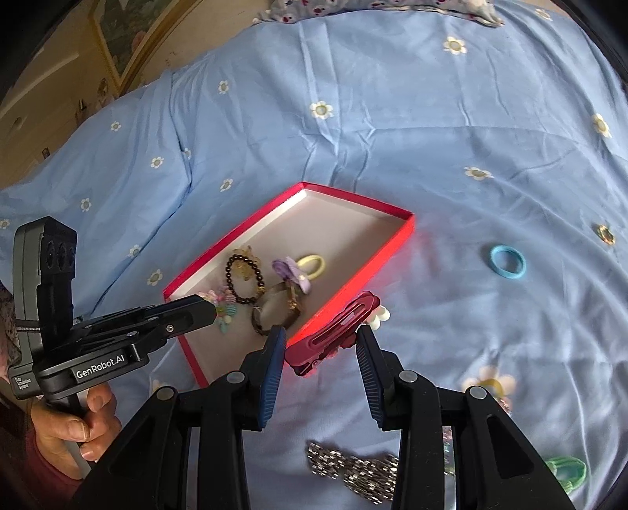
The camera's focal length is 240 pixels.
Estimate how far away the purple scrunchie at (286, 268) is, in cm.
25.6
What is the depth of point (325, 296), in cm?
24.8
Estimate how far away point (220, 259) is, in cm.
34.5
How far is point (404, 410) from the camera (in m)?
0.065
